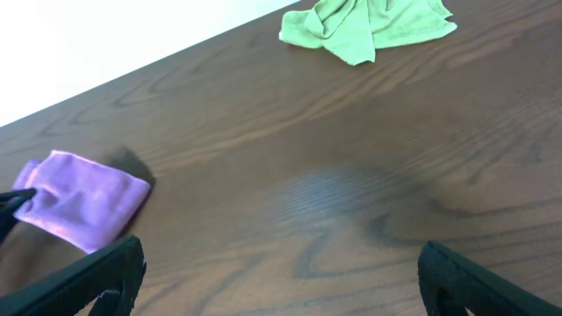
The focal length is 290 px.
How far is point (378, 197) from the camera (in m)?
0.351
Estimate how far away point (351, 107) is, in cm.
43.8
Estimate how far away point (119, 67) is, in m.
0.692
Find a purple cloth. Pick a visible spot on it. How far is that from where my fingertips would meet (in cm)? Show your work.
Where the fingertips would meet: at (277, 261), depth ~ 9.5 cm
Purple cloth: at (84, 203), depth ~ 41.6 cm
Ahead = object depth - fingertip depth = 41.6 - 9.5 = 32.1 cm
Right of the fingertips ~ -28.5 cm
Down from the fingertips ~ 3.4 cm
Straight-line distance = sqrt(ahead**2 + right**2 + down**2) = sqrt(32.1**2 + (-28.5)**2 + 3.4**2) = 43.1 cm
